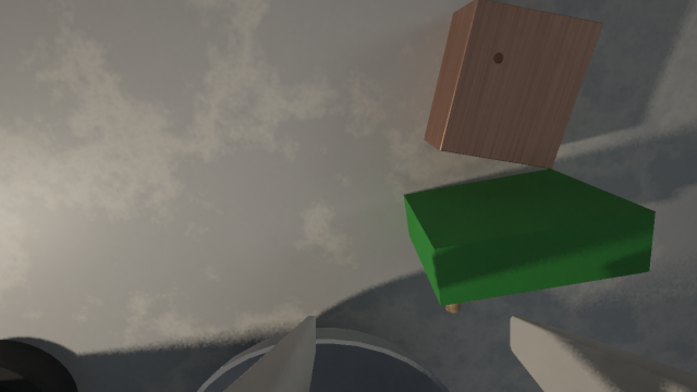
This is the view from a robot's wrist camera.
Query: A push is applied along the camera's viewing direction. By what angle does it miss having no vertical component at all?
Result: 72°
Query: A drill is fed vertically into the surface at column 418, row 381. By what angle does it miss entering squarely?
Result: 47°
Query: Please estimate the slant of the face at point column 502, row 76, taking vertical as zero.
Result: 90°
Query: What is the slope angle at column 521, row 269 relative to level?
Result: 0°
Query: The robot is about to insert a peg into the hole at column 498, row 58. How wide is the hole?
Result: 0.2 inches
